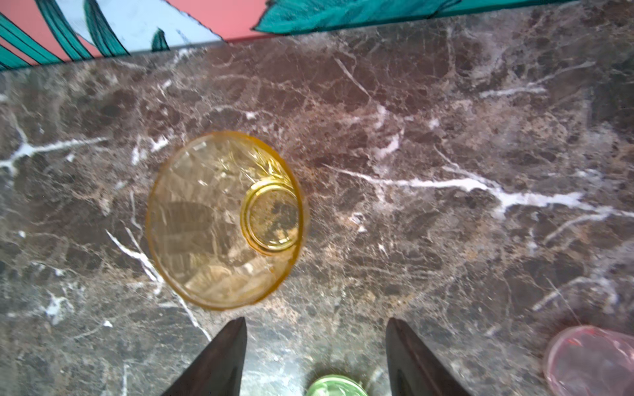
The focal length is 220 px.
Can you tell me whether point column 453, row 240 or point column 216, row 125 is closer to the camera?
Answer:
point column 453, row 240
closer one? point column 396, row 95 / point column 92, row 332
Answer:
point column 396, row 95
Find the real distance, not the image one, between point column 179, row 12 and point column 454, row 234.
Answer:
11.5 in
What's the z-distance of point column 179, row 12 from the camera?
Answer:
7.7 in
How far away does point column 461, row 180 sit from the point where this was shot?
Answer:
7.0 in
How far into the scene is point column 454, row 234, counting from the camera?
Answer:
7.0 in
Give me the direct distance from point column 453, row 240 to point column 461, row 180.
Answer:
1.8 in
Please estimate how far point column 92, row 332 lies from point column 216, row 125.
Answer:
9.0 in
